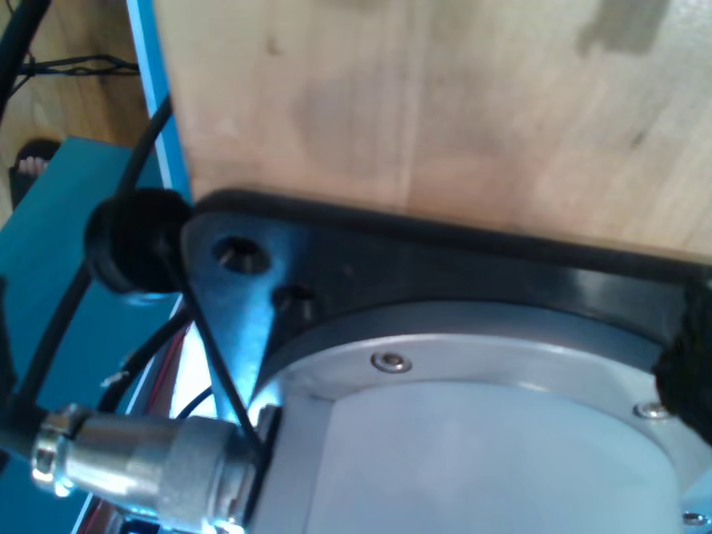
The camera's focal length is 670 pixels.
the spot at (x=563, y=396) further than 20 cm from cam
no
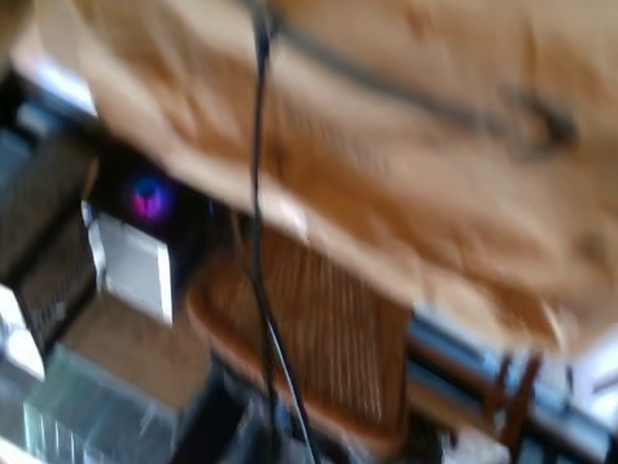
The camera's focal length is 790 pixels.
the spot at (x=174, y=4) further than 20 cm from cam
yes
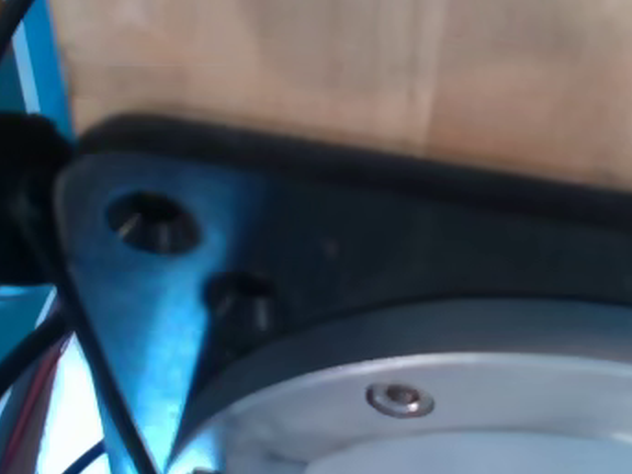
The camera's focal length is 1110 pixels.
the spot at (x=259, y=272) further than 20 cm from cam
no
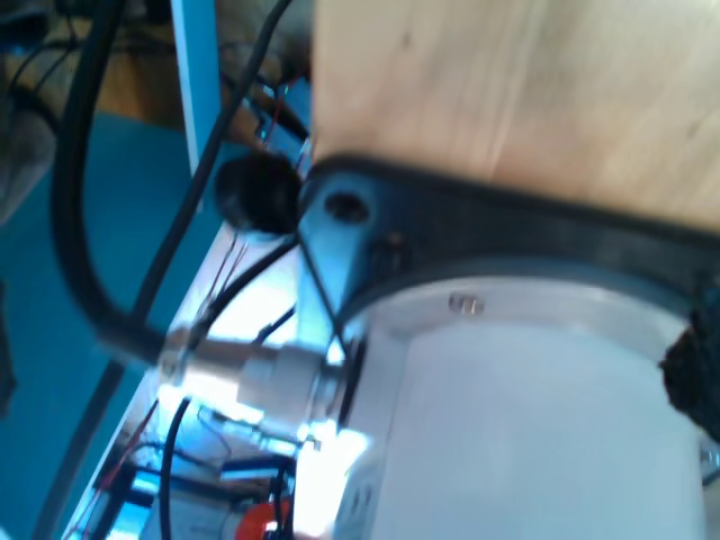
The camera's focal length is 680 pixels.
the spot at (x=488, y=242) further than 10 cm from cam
yes
